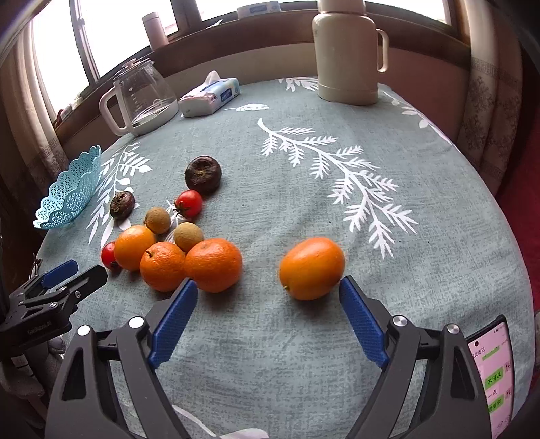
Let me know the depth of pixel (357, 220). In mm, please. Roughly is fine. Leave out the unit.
158
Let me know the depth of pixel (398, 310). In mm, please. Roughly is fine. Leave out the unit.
107
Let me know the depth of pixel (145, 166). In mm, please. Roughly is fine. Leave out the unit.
296
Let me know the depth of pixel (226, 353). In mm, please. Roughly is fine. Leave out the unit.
110
